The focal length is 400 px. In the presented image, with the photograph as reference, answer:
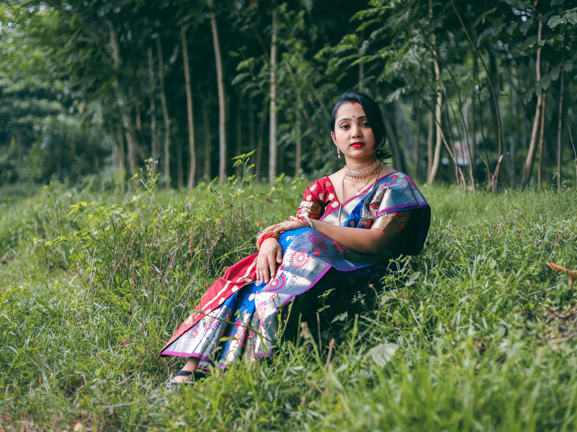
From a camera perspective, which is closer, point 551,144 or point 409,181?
point 409,181

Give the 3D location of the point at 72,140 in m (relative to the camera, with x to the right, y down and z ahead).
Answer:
(-8.49, -3.00, 15.79)

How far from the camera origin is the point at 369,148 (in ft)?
6.92

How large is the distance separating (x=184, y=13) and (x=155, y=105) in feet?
8.88

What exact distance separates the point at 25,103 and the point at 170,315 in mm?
18477

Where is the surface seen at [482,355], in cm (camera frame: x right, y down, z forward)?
(77, 55, 154)

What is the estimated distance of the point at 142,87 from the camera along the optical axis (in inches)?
344

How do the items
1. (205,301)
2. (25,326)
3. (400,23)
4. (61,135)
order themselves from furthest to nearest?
(61,135) > (400,23) > (25,326) > (205,301)

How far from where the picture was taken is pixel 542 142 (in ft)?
11.3

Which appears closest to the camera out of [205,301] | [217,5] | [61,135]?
[205,301]

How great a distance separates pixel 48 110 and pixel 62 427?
761 inches

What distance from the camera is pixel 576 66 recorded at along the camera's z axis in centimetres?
296

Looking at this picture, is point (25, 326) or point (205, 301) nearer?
point (205, 301)

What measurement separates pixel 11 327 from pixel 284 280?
1780 mm

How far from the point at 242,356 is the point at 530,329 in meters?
1.23

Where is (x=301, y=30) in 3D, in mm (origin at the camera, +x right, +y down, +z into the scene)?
(193, -2726, 5810)

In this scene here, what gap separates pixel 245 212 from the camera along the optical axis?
3.24 metres

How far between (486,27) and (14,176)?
18441mm

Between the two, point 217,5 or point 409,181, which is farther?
point 217,5

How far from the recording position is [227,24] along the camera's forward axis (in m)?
7.01

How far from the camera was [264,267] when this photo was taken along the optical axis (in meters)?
1.93

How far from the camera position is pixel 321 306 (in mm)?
2022

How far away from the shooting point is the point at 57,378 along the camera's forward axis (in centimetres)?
206
